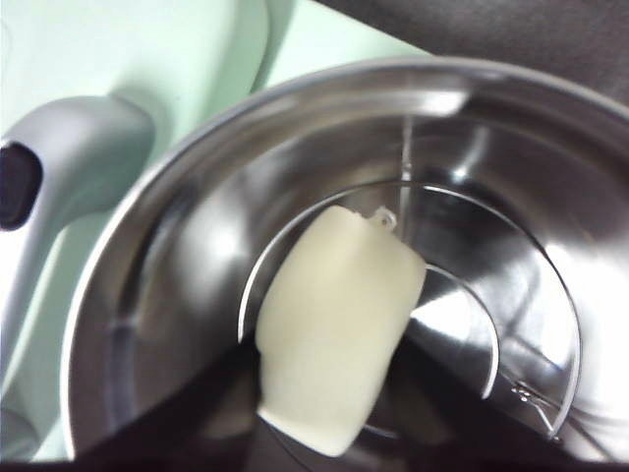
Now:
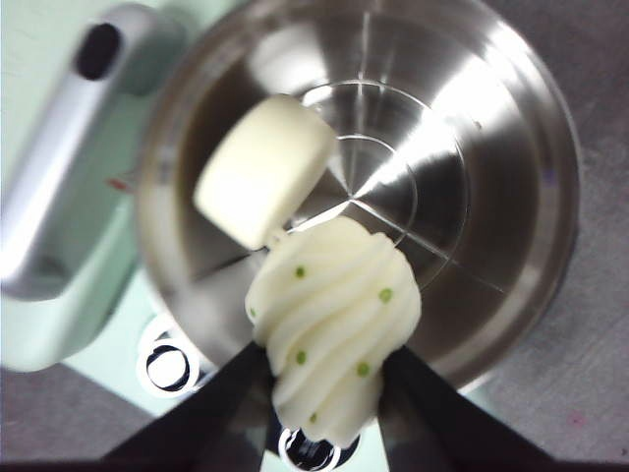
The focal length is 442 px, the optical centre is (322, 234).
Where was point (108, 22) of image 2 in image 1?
[21, 142]
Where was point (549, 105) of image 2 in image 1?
out of view
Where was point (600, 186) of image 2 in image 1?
out of view
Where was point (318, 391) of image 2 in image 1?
out of view
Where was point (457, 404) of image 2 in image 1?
on the gripper
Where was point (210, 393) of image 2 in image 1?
on the gripper
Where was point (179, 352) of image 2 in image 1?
out of view
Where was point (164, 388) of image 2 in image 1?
out of view
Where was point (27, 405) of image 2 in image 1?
out of view
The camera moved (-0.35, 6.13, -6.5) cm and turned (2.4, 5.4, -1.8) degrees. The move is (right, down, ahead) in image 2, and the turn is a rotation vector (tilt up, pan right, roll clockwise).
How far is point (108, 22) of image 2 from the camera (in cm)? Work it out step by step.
In image 1: (21, 142)
Lens distortion: small
With the camera's turn undone = (21, 142) rotated by (-2.4, -5.4, 1.8) degrees = (-38, 145)
Parallax in x = -38 - 108 = -146 px
Pixels from centre = -38 - 322 = -360 px
Depth = (focal length * move right - pixels from centre * move ahead) / parallax = (442 * (-0.35) - (-360) * (-6.5)) / (-146) = (-154.7 - 2340) / (-146) = -2494.7 / (-146) = 17.1 cm
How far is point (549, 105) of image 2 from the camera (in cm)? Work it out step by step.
In image 1: out of view, so can't triangulate
Depth: about 14.3 cm
